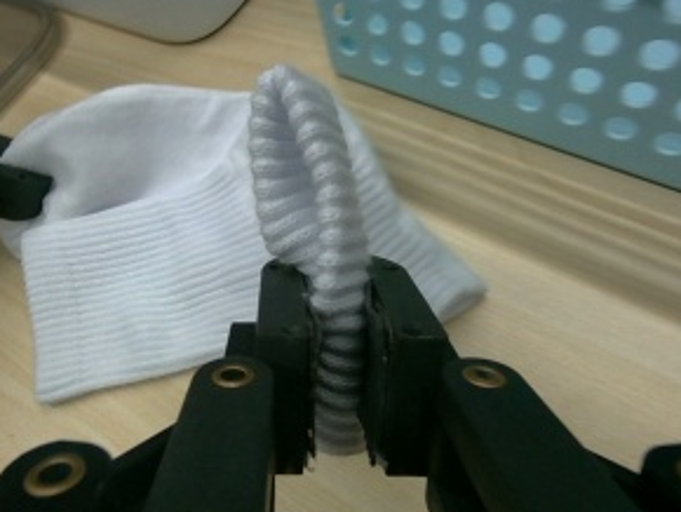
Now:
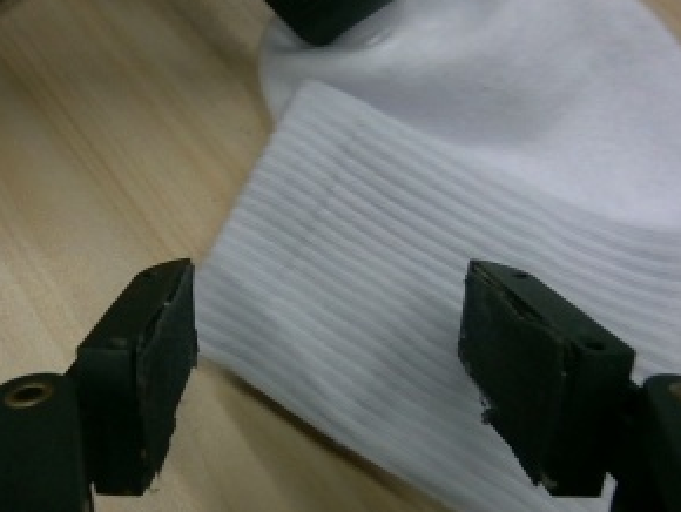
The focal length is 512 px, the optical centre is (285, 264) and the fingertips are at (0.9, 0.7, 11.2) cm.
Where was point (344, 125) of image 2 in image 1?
[53, 239]
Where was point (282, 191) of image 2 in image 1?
[48, 290]
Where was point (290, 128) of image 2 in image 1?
[28, 260]
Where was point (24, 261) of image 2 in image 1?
out of view
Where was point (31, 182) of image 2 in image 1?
out of view
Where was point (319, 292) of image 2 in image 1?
[101, 320]
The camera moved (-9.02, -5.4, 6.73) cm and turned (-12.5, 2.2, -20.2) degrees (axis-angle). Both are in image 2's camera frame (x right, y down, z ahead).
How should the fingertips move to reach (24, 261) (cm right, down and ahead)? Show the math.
Match in image 1: out of view, so can't triangulate
Depth ≈ 13.4 cm
Right of the camera = (x - centre x) * depth / focal length = (24 - 285) * 13.4 / 512 = -6.8 cm
Down from the camera = (y - centre y) * depth / focal length = (261 - 264) * 13.4 / 512 = -0.1 cm
From the fingertips = (right, down, depth) - fingertips = (-6.8, -0.1, 13.4) - (0.9, 0.7, 11.2) = (-7.7, -0.8, 2.2) cm
Is that point where the fingertips would close? no
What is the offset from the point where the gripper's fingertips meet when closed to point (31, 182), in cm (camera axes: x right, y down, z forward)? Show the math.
Match in image 1: out of view, so can't triangulate
Depth ≈ 14.0 cm
Right of the camera = (x - centre x) * depth / focal length = (31 - 285) * 14.0 / 512 = -6.9 cm
Down from the camera = (y - centre y) * depth / focal length = (182 - 264) * 14.0 / 512 = -2.2 cm
From the fingertips = (right, down, depth) - fingertips = (-6.9, -2.2, 14.0) - (0.9, 0.7, 11.2) = (-7.8, -2.9, 2.8) cm
Is that point where the fingertips would close? no
